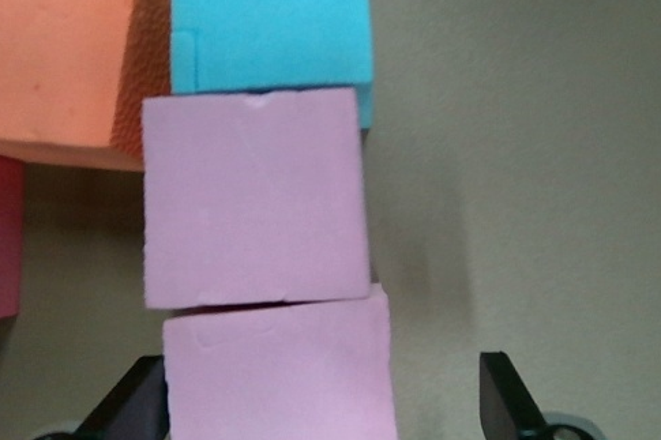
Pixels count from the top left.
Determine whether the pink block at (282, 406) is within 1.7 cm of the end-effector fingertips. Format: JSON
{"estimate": false}
